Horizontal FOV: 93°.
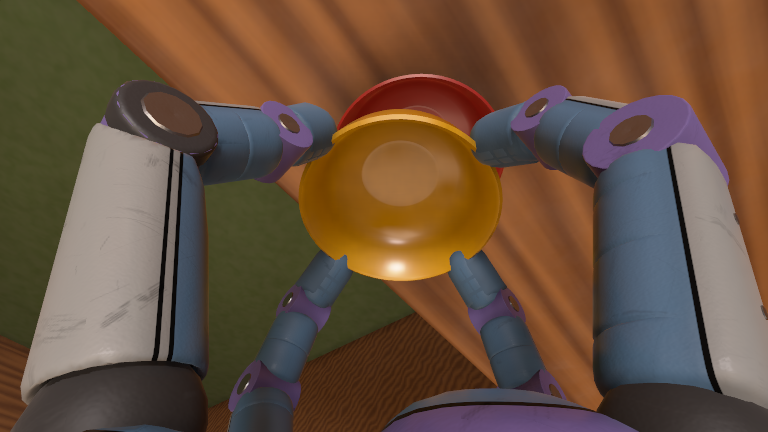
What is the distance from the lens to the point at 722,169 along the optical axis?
7.8cm

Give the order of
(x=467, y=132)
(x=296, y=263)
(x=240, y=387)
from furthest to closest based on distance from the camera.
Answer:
(x=296, y=263) → (x=467, y=132) → (x=240, y=387)

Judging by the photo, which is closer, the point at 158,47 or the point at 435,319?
the point at 158,47

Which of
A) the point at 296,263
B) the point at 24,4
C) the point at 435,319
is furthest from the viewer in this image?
the point at 296,263

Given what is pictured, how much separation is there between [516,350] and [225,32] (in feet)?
0.882

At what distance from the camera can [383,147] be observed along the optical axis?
179 millimetres

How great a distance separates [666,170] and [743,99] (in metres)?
0.297

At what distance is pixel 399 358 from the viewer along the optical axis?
4.949ft

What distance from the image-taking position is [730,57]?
0.250 meters

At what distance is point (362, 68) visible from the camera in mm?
265

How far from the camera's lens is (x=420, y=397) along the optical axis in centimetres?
131.5

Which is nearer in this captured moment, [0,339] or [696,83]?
[696,83]

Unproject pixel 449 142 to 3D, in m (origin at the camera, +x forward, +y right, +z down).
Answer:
(0.170, 0.030, -0.034)

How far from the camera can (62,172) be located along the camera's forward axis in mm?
1286

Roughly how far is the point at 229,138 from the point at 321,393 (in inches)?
70.91

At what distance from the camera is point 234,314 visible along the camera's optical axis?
5.593ft

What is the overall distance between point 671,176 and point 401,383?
1498 mm

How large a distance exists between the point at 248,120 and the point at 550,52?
232 millimetres

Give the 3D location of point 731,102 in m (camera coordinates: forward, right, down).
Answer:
(0.267, 0.254, -0.083)

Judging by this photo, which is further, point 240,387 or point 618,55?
point 618,55

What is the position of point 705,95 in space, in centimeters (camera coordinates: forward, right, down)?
(26.5, 23.3, -8.7)

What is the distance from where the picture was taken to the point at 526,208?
330mm

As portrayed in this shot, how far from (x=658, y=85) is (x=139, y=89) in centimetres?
31.7
